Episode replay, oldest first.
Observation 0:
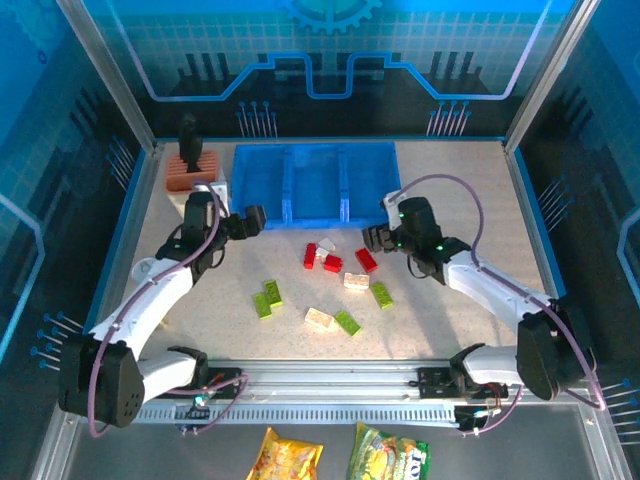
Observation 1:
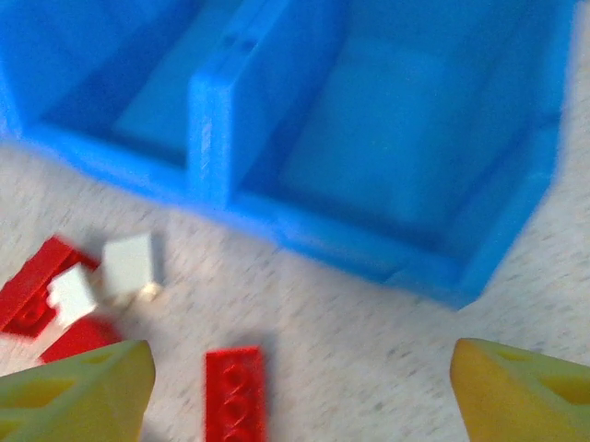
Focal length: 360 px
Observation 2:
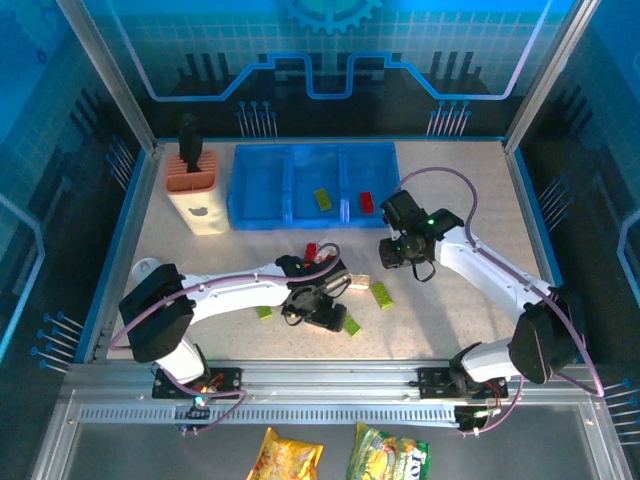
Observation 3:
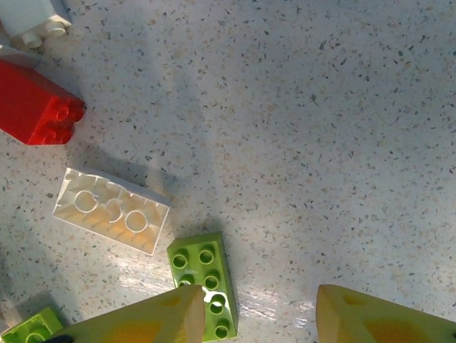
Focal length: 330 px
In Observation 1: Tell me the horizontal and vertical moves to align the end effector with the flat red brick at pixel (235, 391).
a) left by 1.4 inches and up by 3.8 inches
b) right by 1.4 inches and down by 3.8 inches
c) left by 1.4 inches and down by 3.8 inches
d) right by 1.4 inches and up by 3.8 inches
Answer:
c)
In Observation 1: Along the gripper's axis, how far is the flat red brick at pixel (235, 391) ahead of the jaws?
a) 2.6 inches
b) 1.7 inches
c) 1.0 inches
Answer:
a)
